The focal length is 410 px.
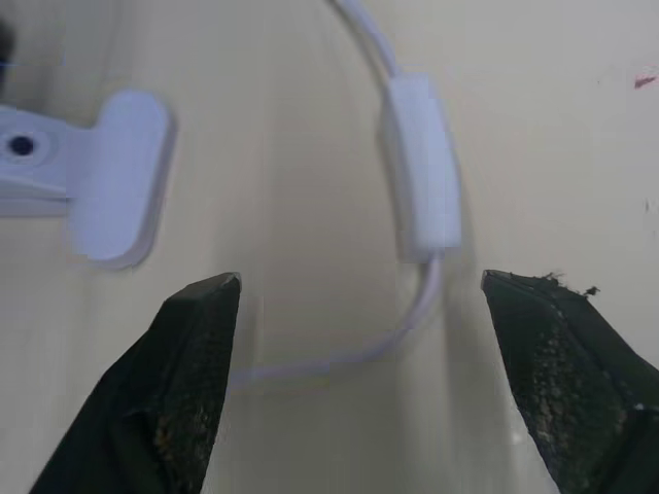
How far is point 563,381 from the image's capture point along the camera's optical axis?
70 mm

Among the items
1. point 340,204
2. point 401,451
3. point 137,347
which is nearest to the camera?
point 137,347

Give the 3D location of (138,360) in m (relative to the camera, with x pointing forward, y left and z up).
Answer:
(0.065, 0.031, -0.018)

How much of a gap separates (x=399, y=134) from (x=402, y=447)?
10.3 cm

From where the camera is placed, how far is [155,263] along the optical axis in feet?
0.547

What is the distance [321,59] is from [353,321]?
0.118 meters

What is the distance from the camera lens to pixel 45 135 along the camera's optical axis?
163 millimetres

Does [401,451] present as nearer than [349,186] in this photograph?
Yes

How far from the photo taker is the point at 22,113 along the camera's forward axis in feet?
0.526

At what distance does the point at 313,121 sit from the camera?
0.566ft

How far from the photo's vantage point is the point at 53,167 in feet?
0.534

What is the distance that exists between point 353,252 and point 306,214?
0.082 feet

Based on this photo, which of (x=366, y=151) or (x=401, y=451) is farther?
(x=366, y=151)

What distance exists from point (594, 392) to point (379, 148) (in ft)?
0.393

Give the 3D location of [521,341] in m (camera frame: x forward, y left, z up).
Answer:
(0.084, -0.040, -0.019)

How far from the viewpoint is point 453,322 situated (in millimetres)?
138

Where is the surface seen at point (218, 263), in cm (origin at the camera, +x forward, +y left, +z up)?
(16.0, 4.4, -0.6)

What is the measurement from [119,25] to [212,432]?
0.722 feet

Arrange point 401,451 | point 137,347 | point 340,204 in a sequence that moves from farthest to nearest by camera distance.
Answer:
point 340,204 > point 401,451 > point 137,347

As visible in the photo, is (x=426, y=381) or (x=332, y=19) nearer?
(x=426, y=381)

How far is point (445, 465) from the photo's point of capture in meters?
0.127

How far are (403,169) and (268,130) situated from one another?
0.230 feet

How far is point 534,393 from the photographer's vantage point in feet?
0.259
